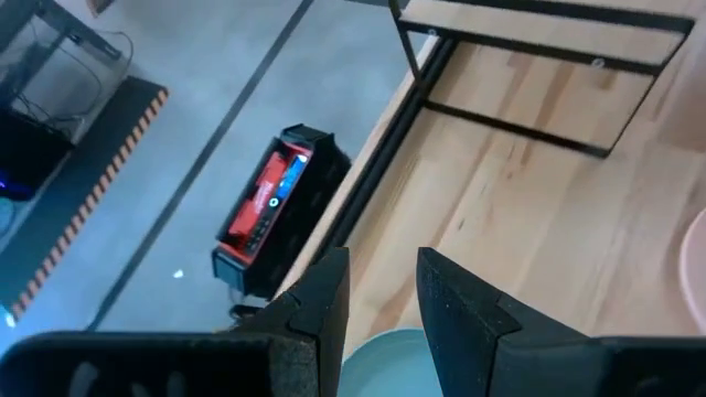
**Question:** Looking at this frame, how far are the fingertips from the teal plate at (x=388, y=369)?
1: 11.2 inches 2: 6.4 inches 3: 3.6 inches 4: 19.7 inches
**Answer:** 1: 11.2 inches

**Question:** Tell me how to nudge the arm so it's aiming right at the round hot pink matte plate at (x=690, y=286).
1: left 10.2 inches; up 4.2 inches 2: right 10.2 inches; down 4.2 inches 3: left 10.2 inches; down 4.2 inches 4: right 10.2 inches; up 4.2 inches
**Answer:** 2: right 10.2 inches; down 4.2 inches

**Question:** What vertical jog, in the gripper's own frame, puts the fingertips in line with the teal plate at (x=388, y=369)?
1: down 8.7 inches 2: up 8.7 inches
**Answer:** 1: down 8.7 inches

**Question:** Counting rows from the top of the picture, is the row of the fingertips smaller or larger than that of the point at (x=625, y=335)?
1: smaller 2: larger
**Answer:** 1: smaller

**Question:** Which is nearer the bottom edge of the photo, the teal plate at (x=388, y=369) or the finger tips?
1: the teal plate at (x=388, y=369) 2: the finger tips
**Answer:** 1: the teal plate at (x=388, y=369)

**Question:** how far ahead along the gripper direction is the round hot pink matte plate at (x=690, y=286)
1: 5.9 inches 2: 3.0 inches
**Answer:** 1: 5.9 inches

